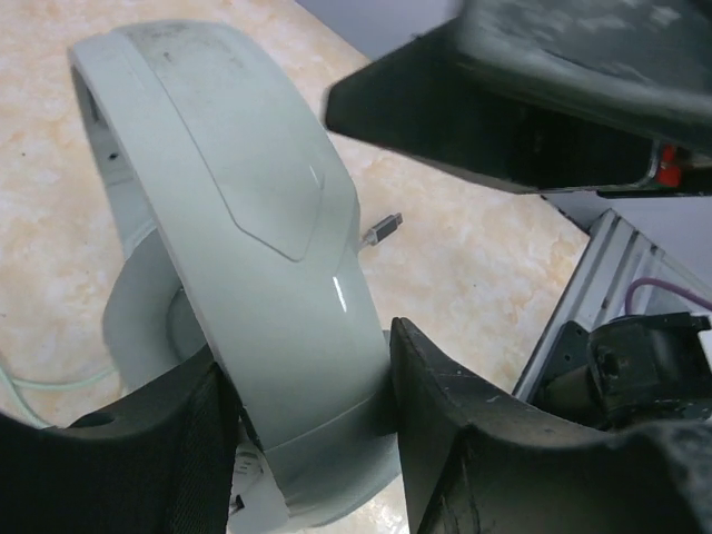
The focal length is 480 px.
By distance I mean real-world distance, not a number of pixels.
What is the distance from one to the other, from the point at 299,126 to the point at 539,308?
1.585 ft

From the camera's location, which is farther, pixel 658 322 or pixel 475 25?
pixel 658 322

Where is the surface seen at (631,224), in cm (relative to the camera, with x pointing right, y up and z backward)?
(36.8, 5.8, -66.9)

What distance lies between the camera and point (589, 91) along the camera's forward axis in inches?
3.10

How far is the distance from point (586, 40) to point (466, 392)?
0.201 ft

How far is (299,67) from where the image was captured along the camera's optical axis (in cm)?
59.1

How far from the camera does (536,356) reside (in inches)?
19.80

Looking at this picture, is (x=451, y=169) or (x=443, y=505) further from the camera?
(x=451, y=169)

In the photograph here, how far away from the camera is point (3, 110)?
1.368ft

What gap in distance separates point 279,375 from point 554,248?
0.556 metres

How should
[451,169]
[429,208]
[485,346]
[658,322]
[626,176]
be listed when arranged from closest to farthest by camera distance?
[626,176], [451,169], [658,322], [485,346], [429,208]

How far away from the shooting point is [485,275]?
21.01 inches

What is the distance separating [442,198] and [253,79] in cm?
47.3

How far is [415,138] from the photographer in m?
0.145

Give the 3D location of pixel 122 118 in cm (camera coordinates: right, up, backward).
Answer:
(-5.1, 3.3, -10.2)

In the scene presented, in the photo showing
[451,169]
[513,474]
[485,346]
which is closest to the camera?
[513,474]

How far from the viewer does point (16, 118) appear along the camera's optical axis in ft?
1.369

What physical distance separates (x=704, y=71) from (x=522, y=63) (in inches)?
1.44

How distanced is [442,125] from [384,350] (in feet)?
0.235

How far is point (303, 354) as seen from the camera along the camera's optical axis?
105 mm

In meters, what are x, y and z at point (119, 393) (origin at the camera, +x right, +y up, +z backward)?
(-0.175, -0.093, -0.342)

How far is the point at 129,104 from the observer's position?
0.103 m

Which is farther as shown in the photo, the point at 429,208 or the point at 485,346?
the point at 429,208
